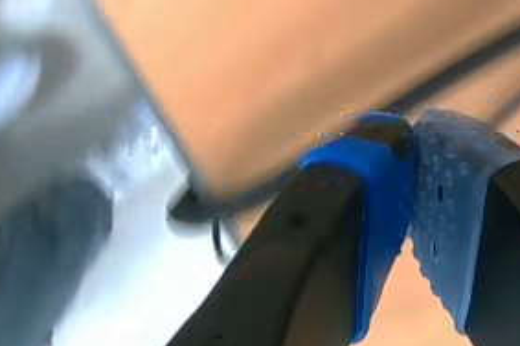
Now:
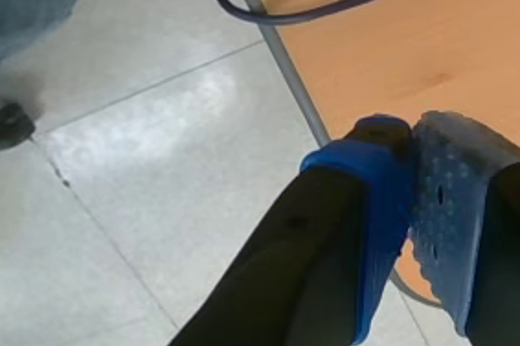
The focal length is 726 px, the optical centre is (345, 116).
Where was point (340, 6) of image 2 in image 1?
hidden
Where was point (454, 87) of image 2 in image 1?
[427, 315]
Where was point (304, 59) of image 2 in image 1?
hidden
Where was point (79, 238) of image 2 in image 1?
out of view
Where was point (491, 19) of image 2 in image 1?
hidden
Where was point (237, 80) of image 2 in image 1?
hidden
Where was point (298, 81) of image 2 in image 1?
hidden
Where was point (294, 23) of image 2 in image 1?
hidden
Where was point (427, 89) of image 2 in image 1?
[403, 318]
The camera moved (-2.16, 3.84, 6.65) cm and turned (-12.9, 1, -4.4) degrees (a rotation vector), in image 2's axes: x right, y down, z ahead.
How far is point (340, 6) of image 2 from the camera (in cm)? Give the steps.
Match in image 1: hidden, so can't triangulate
Estimated depth ≈ 35.5 cm
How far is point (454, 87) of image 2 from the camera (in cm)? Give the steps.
Match in image 1: (427, 315)
Lens distortion: small
With the camera's turn undone = (427, 315) rotated by (12.9, -1, 4.4) degrees = (403, 152)
Disparity in y = 152 - 87 = 65 px
Pixels from centre = 152 - 116 = 36 px
Depth = (focal length × move down - pixels from centre × move ahead) / disparity = (726 × 3.84 - 36 × 6.65) / 65 = (2787.84 - 239.4) / 65 = 2548.44 / 65 = 39.2 cm
